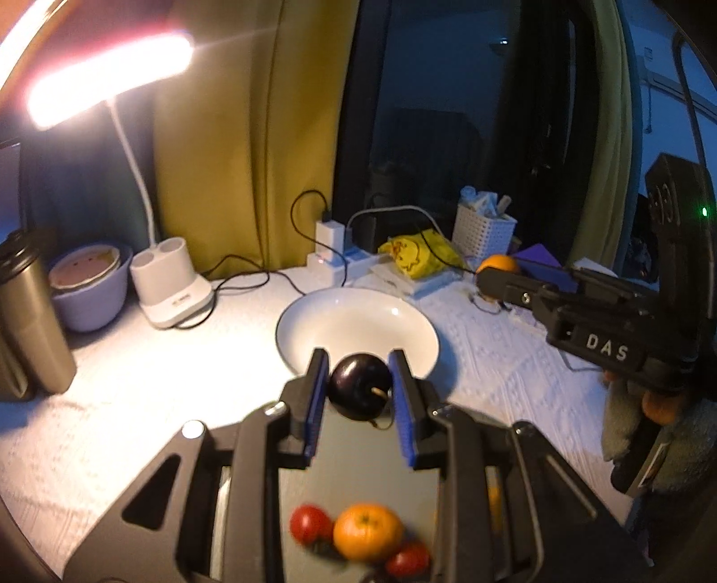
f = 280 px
Who's closer to the camera, the dark purple plum or the lit desk lamp? -> The dark purple plum.
How much distance separates the camera from the white basket? -> 18.4 inches.
Please identify which of the dark tray and the yellow bag is nearest the camera. -> The dark tray.
Distance, the dark purple plum at [360, 385] to the yellow bag at [417, 255]? -> 13.3 inches.
How far away does the white plate sit from the point where this was shot? -> 13.2 inches.
